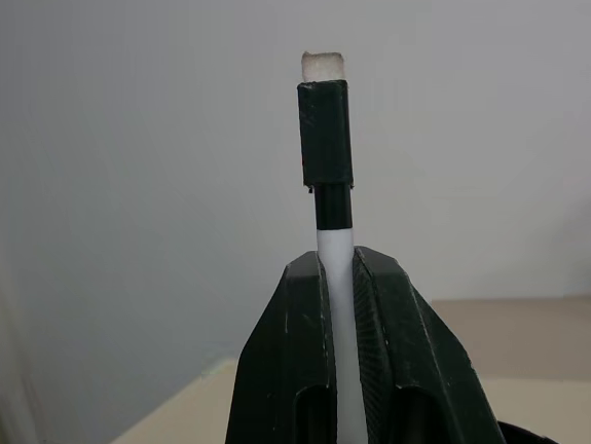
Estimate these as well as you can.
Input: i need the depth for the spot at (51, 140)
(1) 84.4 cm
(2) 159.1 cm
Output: (1) 84.4 cm
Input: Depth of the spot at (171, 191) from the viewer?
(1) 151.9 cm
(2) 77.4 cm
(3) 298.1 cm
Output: (2) 77.4 cm
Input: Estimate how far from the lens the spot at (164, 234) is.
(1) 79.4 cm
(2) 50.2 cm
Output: (1) 79.4 cm
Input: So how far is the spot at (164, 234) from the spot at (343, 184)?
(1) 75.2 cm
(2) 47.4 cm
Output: (1) 75.2 cm
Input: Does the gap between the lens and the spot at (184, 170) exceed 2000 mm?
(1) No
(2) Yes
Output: (1) No
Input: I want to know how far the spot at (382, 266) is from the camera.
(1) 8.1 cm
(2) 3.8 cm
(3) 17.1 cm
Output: (1) 8.1 cm
